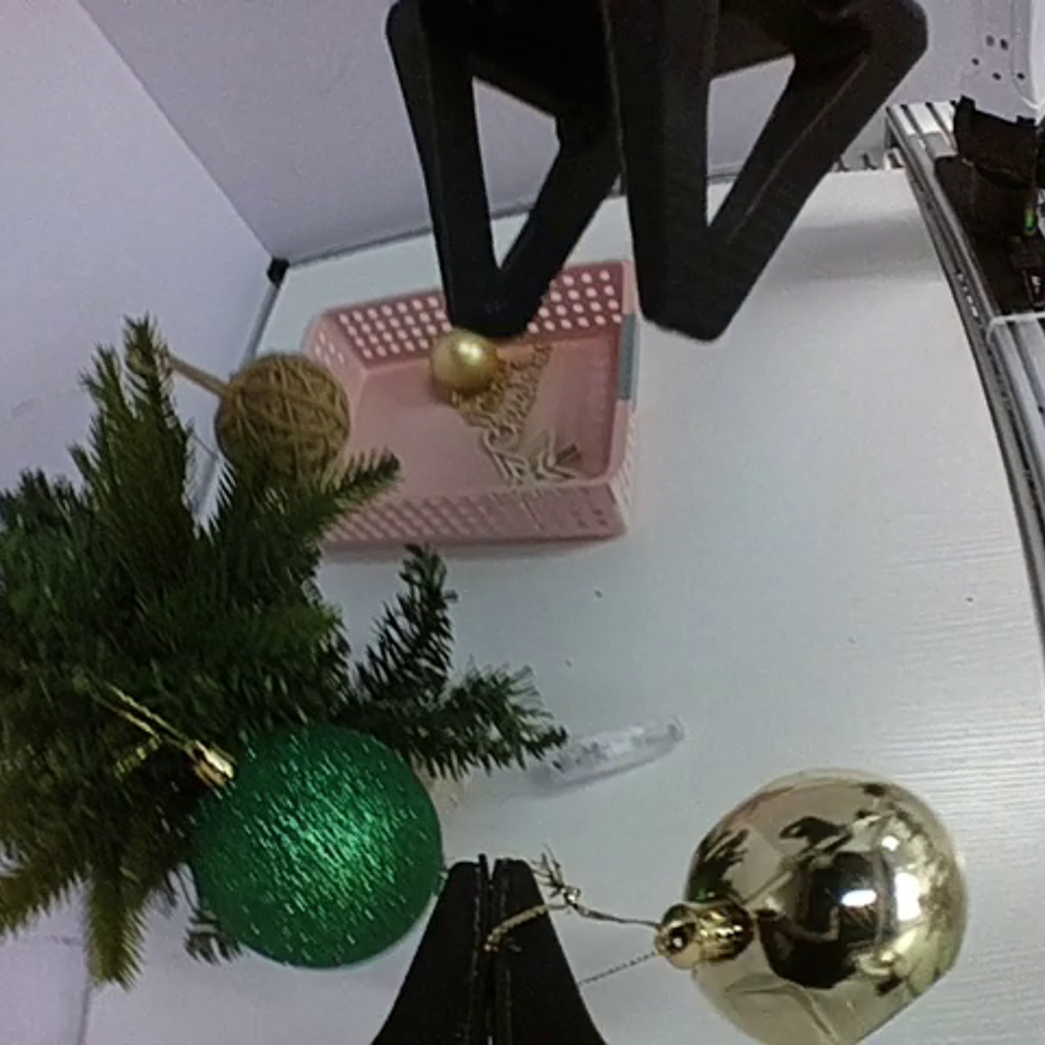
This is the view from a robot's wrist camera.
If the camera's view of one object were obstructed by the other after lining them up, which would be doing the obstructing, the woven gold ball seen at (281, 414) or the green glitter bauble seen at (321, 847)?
The green glitter bauble
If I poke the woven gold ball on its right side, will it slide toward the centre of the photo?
No
